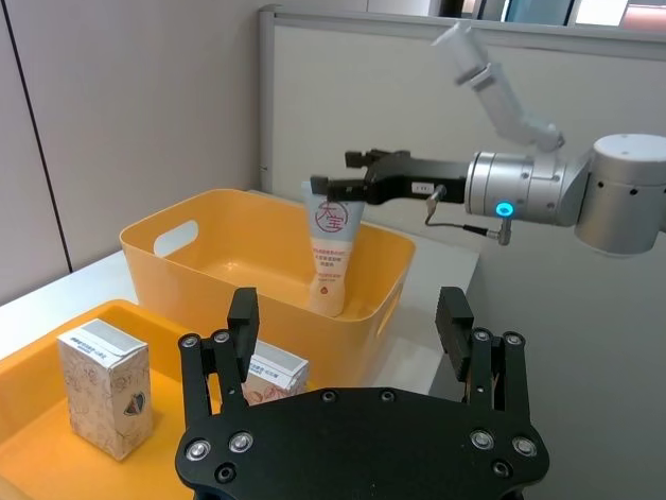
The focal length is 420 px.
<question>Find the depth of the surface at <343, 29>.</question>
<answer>About 64.7 cm from the camera.</answer>
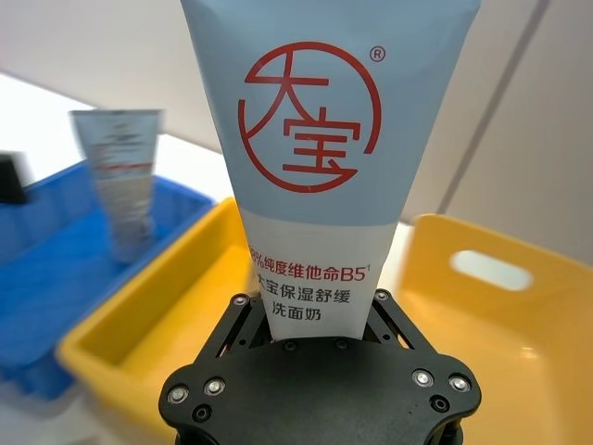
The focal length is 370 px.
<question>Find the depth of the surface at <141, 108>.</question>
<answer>About 64.3 cm from the camera.</answer>
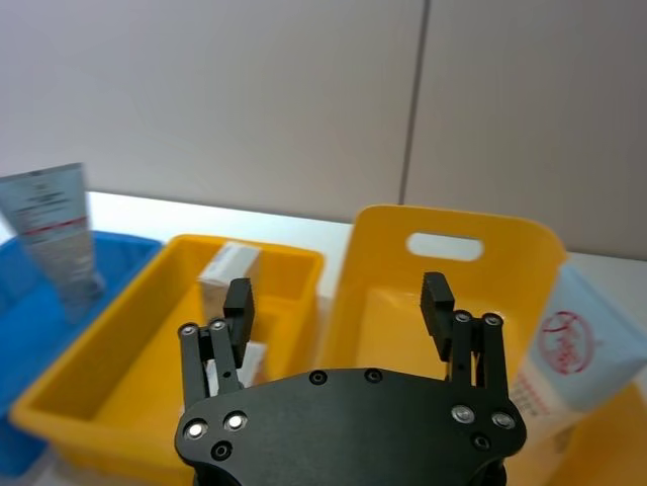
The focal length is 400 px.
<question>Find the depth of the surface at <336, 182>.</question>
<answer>About 55.9 cm from the camera.</answer>
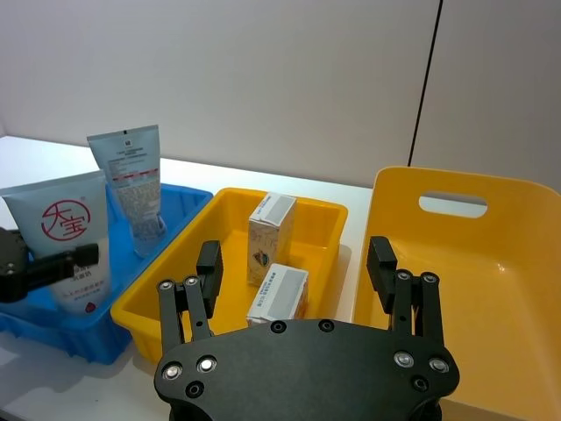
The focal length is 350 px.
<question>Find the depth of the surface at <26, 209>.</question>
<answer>About 26.6 cm from the camera.</answer>
